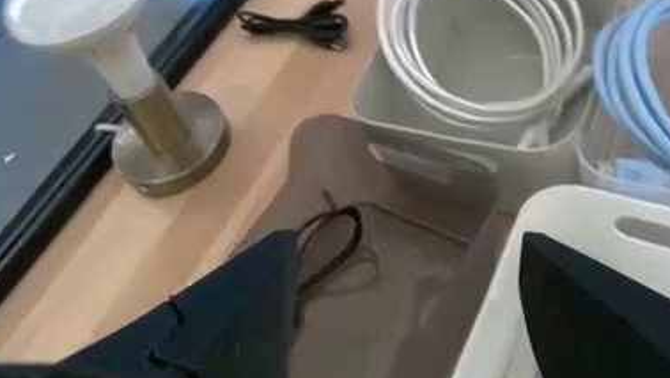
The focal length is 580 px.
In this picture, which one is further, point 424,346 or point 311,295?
point 311,295

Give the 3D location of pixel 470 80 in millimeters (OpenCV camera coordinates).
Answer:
(106, -85, 440)

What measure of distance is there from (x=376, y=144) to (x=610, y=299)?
0.276m

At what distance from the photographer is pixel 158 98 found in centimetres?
43.9

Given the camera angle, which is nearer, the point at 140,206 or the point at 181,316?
the point at 181,316

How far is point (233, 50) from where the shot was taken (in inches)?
22.16

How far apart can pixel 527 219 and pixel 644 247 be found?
60mm

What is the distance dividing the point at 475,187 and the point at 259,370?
26.6 cm

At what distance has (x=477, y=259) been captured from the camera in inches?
14.03

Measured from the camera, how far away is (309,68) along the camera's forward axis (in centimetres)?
51.4

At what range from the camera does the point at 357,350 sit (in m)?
0.349

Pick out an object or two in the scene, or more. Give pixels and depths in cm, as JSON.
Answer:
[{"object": "brown bin", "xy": [366, 240], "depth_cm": 39.1}, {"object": "white bin", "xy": [669, 274], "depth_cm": 28.2}]

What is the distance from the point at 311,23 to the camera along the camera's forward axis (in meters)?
0.529

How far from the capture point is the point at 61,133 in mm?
2051

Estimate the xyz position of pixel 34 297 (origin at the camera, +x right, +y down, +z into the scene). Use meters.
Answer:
(-0.232, 0.083, 0.453)

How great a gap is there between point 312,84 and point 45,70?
2220 mm

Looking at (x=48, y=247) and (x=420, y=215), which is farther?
(x=48, y=247)

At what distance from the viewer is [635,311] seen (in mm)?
73
